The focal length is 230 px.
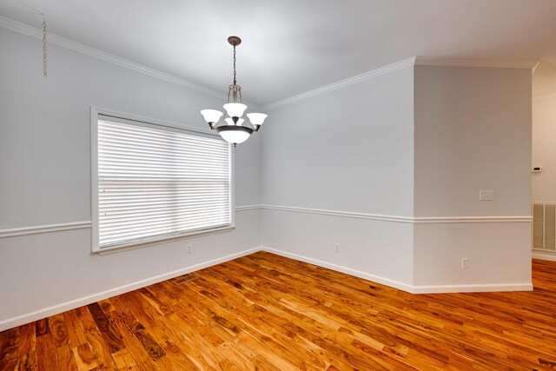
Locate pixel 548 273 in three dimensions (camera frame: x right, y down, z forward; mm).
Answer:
(3862, 1252, 3275)

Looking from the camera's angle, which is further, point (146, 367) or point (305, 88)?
point (305, 88)

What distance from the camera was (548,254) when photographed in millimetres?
3766

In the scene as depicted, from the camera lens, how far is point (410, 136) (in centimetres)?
279

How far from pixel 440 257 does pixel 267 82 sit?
10.7ft

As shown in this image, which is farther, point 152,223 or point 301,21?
point 152,223

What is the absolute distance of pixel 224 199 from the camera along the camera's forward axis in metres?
3.95

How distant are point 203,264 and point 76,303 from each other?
150 cm

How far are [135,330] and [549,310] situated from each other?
411 cm

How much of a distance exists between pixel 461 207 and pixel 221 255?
347 centimetres

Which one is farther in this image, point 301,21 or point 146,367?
point 301,21

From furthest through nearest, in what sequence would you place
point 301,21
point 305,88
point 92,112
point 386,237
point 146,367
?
1. point 305,88
2. point 386,237
3. point 92,112
4. point 301,21
5. point 146,367

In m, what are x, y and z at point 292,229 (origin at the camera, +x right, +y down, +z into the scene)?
(0.25, 0.78, 4.04)

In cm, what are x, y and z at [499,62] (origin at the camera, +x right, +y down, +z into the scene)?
(262, -144, 271)

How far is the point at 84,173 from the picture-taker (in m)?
2.51

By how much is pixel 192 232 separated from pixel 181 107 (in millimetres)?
1841

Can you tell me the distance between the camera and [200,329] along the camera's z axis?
2.11 meters

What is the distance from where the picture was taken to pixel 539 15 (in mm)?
1990

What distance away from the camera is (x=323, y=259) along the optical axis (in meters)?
3.63

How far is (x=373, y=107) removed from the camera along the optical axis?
10.2 ft

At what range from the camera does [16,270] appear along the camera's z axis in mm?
2148

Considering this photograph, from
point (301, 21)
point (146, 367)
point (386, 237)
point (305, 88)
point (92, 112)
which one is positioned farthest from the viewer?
point (305, 88)

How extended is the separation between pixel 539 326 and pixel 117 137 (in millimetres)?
4767
